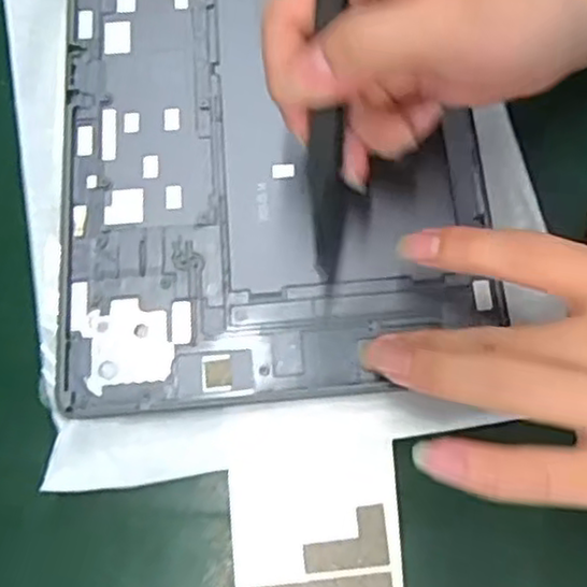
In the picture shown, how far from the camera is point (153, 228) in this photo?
11.44 inches

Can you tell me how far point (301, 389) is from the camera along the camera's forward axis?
0.275 m

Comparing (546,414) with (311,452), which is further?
(311,452)

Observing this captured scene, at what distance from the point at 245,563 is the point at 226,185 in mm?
139

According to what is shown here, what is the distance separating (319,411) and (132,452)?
0.218 feet

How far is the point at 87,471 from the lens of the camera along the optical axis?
0.260 m

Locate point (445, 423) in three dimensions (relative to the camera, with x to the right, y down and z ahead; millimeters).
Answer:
(54, 45, 267)

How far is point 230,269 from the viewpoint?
0.287m

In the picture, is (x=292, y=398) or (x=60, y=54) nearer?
(x=292, y=398)

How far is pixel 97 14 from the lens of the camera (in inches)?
12.28

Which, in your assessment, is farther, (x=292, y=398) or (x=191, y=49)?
(x=191, y=49)

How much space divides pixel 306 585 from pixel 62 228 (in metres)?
0.159

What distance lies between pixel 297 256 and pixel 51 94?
0.410 feet

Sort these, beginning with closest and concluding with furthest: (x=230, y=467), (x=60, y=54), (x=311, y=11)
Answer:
(x=311, y=11)
(x=230, y=467)
(x=60, y=54)

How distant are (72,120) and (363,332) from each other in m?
0.147

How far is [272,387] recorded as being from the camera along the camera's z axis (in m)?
0.276

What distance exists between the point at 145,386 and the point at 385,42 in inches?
5.96

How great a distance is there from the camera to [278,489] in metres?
0.270

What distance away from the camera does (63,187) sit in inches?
11.59

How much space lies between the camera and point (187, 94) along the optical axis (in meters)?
0.303

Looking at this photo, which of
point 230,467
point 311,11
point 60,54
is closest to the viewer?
point 311,11

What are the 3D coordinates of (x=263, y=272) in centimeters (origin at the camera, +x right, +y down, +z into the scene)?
(-1.1, -0.9, 28.7)

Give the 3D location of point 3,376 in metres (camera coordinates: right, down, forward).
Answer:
(-0.109, 0.030, 0.287)
